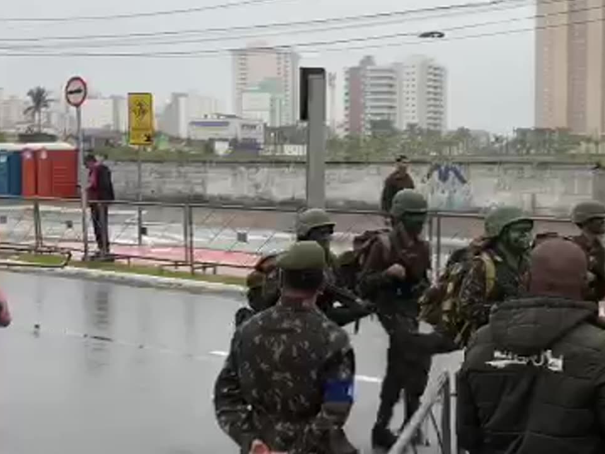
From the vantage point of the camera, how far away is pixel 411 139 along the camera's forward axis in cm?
4440

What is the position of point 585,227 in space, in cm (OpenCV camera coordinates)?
(204, 1, 793)

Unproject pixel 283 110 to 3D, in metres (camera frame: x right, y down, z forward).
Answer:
(-1.08, -6.55, 61.02)

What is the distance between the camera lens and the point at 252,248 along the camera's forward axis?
1839 centimetres

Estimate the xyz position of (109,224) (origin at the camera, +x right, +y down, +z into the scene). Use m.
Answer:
(-3.39, -0.04, 19.10)

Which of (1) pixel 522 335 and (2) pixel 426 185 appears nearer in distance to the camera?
(1) pixel 522 335

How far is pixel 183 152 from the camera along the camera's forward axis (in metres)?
51.7

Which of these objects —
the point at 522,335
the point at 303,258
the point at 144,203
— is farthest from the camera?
the point at 144,203

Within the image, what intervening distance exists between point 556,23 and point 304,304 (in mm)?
50369

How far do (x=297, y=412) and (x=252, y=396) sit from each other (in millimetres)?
172

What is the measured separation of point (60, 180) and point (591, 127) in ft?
91.2

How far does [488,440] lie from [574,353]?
1.50 feet

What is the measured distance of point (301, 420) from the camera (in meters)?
3.83

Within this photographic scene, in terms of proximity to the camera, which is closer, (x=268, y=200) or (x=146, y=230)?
(x=146, y=230)

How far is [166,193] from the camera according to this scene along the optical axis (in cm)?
3540

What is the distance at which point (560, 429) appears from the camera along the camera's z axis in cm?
325

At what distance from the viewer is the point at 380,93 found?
59558 millimetres

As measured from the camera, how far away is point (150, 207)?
1852cm

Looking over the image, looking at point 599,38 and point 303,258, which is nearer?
point 303,258

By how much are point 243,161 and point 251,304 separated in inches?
1141

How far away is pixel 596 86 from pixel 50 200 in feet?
126

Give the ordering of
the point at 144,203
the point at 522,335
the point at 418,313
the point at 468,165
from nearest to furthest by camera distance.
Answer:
1. the point at 522,335
2. the point at 418,313
3. the point at 144,203
4. the point at 468,165

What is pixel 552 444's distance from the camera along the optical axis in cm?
328
